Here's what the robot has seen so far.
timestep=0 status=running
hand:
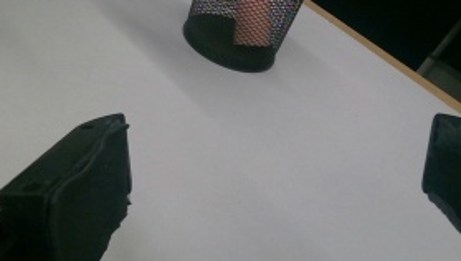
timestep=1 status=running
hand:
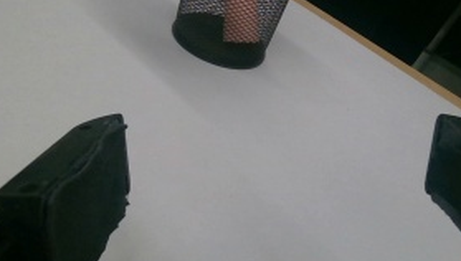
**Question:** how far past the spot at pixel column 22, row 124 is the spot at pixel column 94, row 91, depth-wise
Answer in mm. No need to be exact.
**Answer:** The spot at pixel column 94, row 91 is 34 millimeters farther back.

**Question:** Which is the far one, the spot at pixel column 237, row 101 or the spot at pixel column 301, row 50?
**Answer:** My answer is the spot at pixel column 301, row 50.

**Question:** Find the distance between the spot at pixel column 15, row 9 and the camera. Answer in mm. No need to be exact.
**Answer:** Its depth is about 249 millimeters.

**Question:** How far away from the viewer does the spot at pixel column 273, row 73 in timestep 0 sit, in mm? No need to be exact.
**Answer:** Around 299 millimeters.

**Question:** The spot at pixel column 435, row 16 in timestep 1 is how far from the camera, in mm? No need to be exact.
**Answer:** 1405 millimeters from the camera.

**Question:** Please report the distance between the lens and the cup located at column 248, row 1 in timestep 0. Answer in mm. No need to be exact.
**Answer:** 246 millimeters from the camera.

